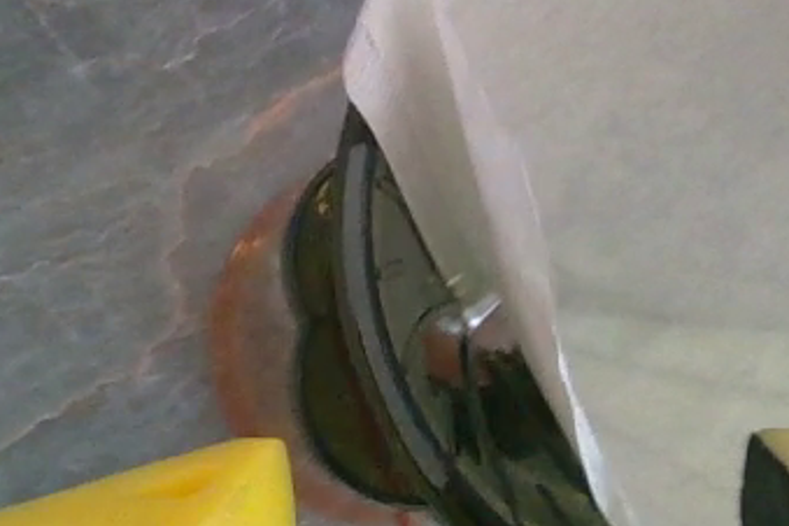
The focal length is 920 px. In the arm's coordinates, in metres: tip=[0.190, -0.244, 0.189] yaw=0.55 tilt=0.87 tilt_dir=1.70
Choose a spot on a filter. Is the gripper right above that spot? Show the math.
Filter: pixel (701, 187)
Going straight down, the gripper lands at: (456, 477)
Error right in the picture ≈ 0.058 m
Error up in the picture ≈ 0.049 m
Picture right, in the arm's axes = (cos(yaw), sin(yaw)) = (cos(0.55), sin(0.55)) = (0.853, 0.523)
Picture up, in the arm's axes = (-sin(yaw), cos(yaw)) = (-0.523, 0.853)
Move = error right · picture right + error up · picture up = 0.058 · (0.853, 0.523) + 0.049 · (-0.523, 0.853) = (0.024, 0.072) m
Target = tip + move = (0.190, -0.244) + (0.024, 0.072) = (0.214, -0.172) m
Distance to move = √(0.024² + 0.072²) = 0.076 m
Lined up (within 0.02 m)? 0.076 ≥ 0.02, so no
